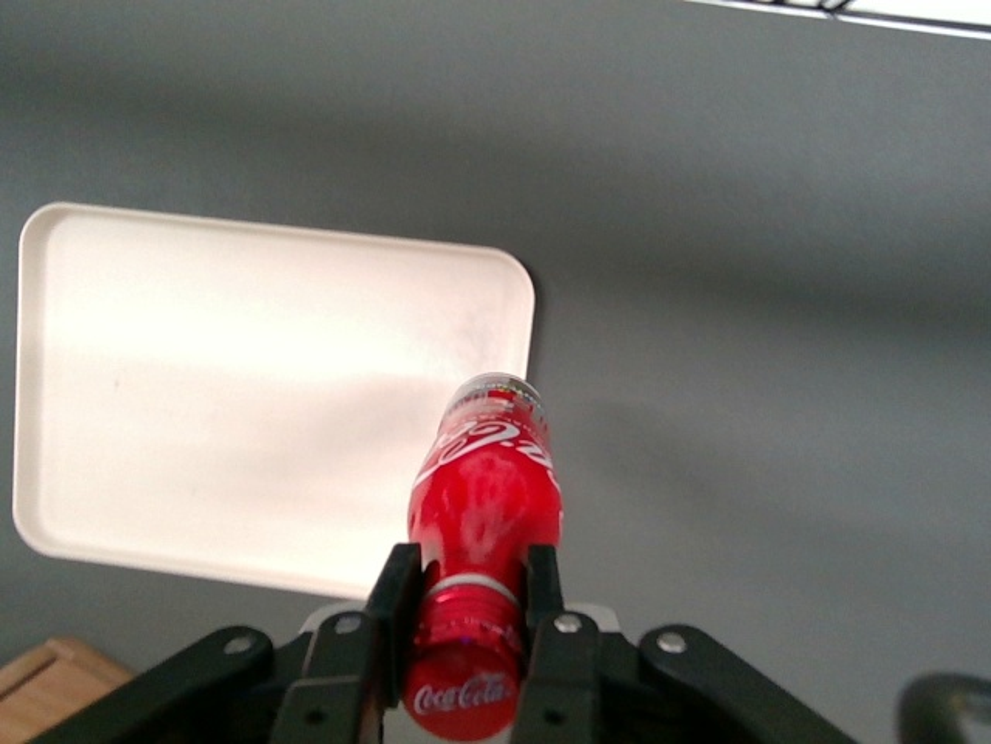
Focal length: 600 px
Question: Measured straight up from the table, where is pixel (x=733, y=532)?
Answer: 0 mm.

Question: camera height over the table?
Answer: 433 mm.

